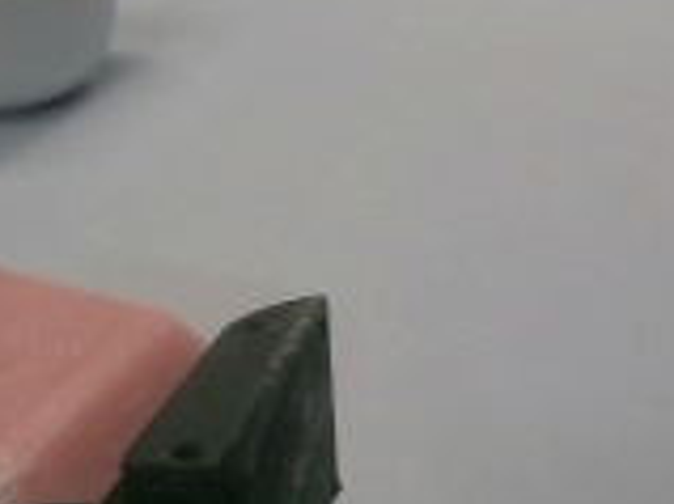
Query: In this photo, does the spot at pixel x=82, y=235 lie less than 0.44 m from the point the shot was taken from? Write 1 for yes and 0 for no.
Result: 1
Query: Please report the distance between the lens and the spot at pixel x=31, y=484.
Result: roughly 0.175 m
Query: which is nearer, the spot at pixel x=553, y=404 or the spot at pixel x=108, y=281
Result: the spot at pixel x=553, y=404
Query: Is the spot at pixel x=247, y=252 nearer to the point the photo was taken from than the spot at pixel x=417, y=82? Write 1 for yes and 0 for no.
Result: 1
Query: Please tell me the depth of the spot at pixel x=540, y=196 as seen from the camera.
Result: roughly 0.238 m
